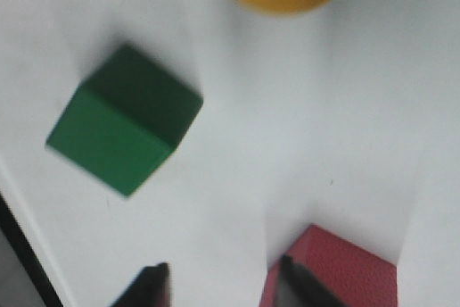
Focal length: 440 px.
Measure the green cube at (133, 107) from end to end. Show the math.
Physical span ≈ 5.9 cm
Edge pixels: (91, 172), (160, 67)
Span in pixels = √((160 − 91)² + (172 − 67)²) = 126 px
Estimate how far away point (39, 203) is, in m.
0.31
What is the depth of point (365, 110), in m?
0.20
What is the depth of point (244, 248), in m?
0.28
